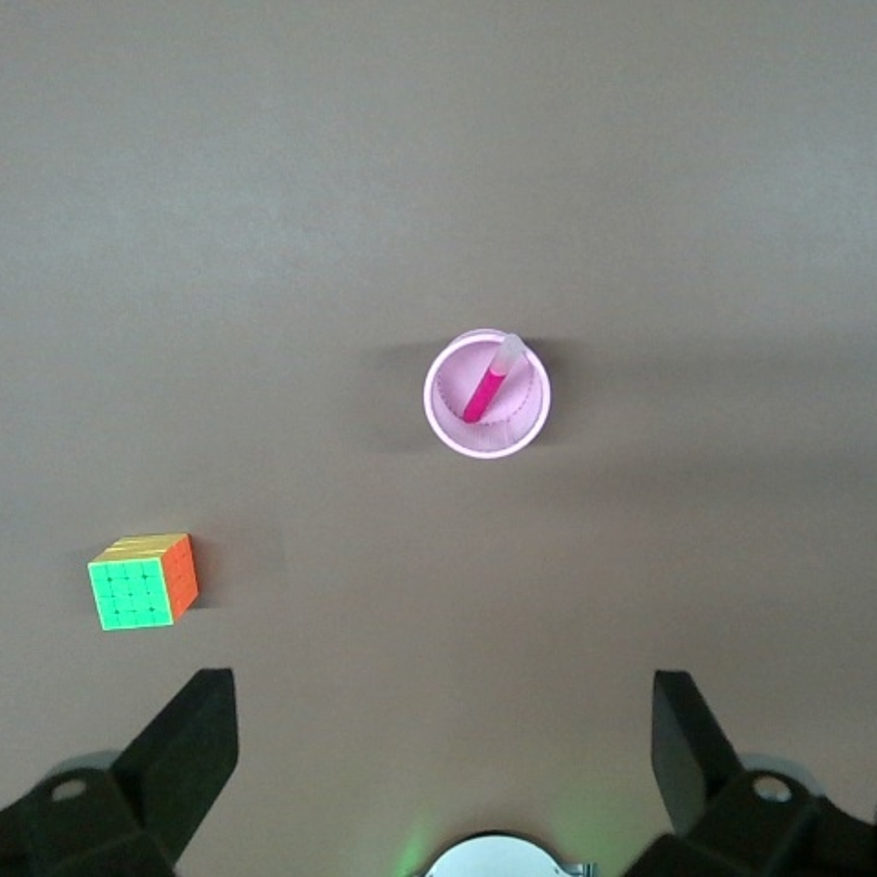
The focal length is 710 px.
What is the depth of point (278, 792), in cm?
68.3
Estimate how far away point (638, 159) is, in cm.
56.2
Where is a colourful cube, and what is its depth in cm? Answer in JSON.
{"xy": [143, 580], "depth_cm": 56.9}
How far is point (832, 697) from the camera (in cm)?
67.3
